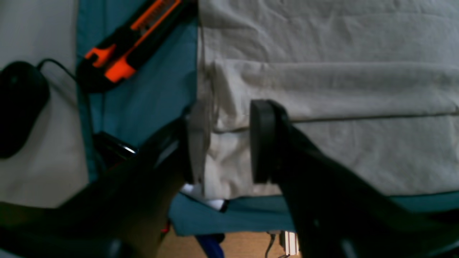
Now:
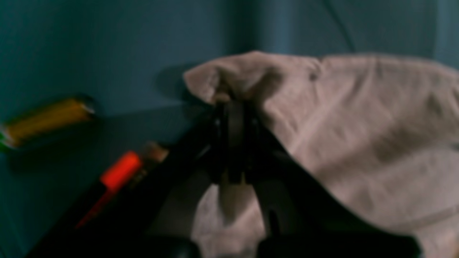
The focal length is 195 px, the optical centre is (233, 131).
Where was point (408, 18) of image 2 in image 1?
out of view
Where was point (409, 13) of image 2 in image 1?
out of view
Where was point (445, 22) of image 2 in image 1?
out of view
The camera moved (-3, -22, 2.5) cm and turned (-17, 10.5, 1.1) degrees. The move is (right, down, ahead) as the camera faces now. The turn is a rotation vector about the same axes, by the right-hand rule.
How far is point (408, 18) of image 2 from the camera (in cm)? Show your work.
Same point in image 1: out of view, so can't triangulate
Depth by eye: about 12.1 cm
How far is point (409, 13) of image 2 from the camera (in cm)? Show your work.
Same point in image 1: out of view, so can't triangulate
Depth by eye: about 12.0 cm
